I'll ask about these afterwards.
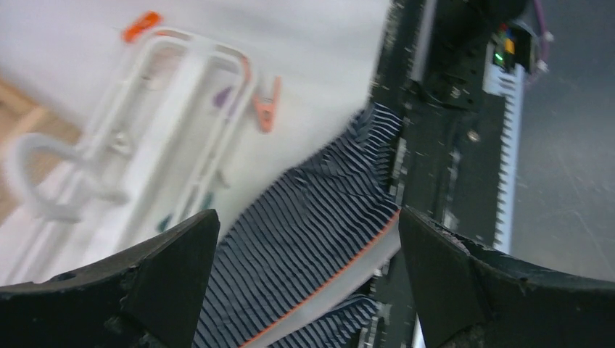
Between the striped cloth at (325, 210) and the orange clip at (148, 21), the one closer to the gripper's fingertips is the striped cloth.
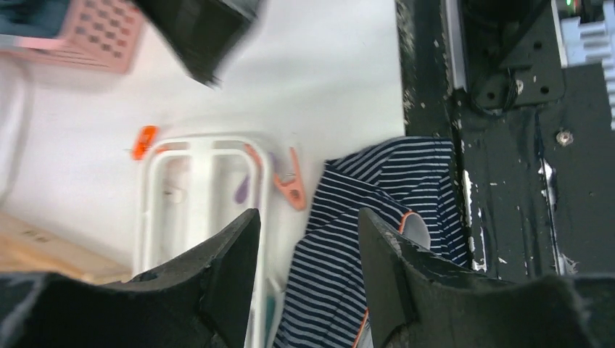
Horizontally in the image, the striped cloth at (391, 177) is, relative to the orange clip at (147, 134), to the right.
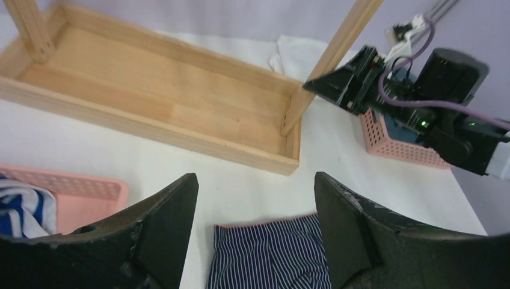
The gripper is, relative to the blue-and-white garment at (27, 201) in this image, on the right.
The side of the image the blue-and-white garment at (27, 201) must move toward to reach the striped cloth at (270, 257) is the right.
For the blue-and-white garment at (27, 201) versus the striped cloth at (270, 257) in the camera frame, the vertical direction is up.
